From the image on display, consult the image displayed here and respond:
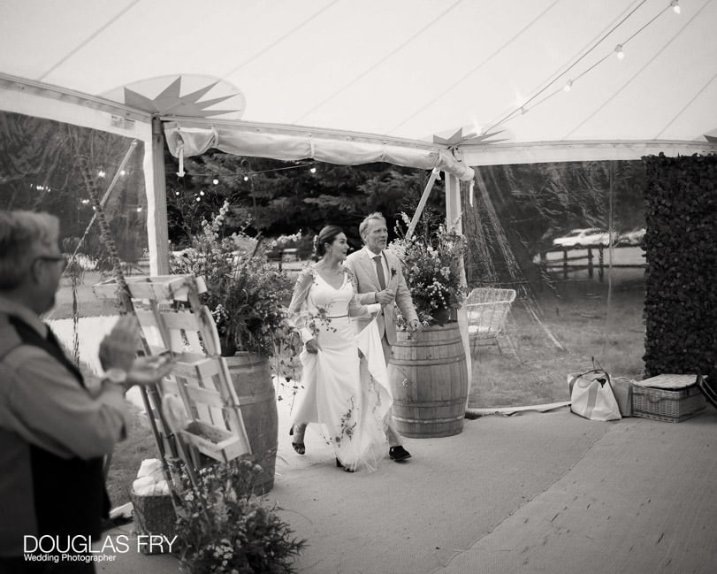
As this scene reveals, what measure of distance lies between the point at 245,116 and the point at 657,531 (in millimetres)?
3795

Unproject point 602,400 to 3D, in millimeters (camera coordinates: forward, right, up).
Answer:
(6273, 2292, -1063)

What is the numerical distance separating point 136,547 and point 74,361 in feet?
3.73

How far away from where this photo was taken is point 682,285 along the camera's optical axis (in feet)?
21.9

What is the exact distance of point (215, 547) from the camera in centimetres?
271

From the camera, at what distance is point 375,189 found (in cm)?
1223

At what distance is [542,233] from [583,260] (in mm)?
582

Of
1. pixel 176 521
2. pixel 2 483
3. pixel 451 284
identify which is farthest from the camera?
pixel 451 284

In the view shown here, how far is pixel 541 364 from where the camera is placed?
714cm

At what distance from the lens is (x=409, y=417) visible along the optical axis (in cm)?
583

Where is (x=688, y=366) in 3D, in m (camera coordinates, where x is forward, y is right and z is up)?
(6.63, 3.27, -0.79)

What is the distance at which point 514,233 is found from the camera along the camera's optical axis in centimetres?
705

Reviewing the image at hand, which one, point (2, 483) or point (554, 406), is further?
point (554, 406)

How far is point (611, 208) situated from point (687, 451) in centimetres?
311

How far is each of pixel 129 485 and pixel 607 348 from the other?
17.2 ft

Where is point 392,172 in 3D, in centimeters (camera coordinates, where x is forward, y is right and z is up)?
(1240, 64, 213)

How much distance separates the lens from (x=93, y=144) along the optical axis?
13.5 ft

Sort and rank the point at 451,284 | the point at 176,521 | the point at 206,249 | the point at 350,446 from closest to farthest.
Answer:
the point at 176,521 → the point at 206,249 → the point at 350,446 → the point at 451,284

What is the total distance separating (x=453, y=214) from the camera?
670cm

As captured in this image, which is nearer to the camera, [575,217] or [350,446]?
[350,446]

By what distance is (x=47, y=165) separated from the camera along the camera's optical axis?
151 inches

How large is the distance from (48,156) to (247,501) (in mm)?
2307

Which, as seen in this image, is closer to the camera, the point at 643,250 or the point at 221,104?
the point at 221,104
